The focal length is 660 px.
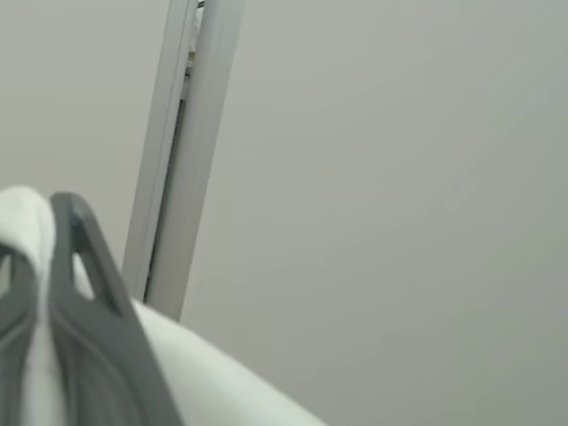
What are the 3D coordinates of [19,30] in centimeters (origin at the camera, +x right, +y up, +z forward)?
(-23.7, 17.2, 57.0)

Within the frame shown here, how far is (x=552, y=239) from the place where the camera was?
926mm

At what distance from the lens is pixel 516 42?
0.834 m

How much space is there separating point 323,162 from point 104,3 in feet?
0.963

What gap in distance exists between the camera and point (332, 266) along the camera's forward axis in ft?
2.611

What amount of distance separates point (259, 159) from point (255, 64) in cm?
10.1

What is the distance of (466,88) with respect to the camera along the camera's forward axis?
82.0cm

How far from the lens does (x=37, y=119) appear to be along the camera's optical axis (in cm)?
59.6

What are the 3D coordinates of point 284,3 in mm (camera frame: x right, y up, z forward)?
(1, 215, 697)

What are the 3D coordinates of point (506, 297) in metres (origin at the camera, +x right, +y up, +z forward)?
(0.252, -0.097, 0.916)

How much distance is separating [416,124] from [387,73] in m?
0.068

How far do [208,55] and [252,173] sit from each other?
13.5cm

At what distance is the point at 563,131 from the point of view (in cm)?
89.4

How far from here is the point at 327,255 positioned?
789 mm

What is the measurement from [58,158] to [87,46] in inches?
4.44

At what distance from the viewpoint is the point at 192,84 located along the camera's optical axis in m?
0.673

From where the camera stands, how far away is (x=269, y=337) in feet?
2.549
